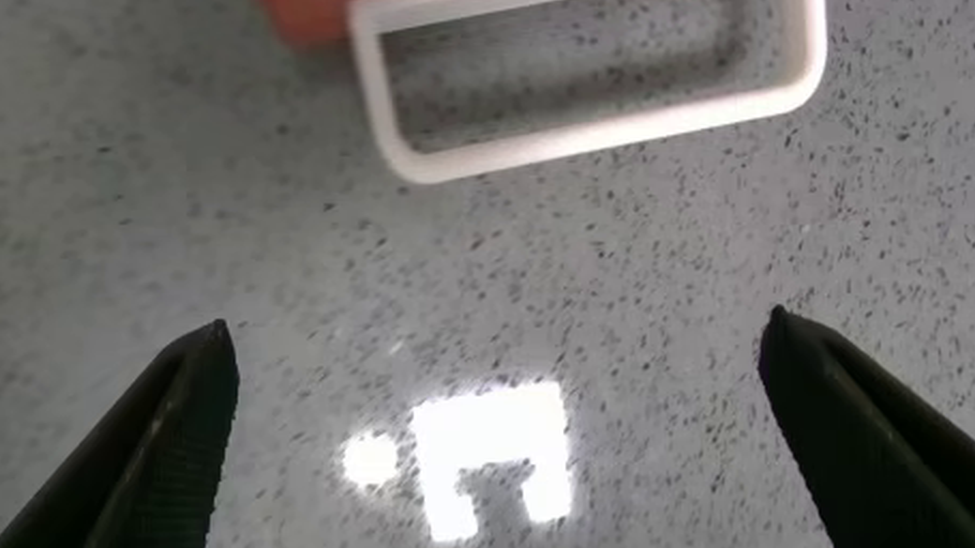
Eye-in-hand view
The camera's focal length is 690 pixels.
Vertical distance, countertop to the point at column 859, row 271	0.0 cm
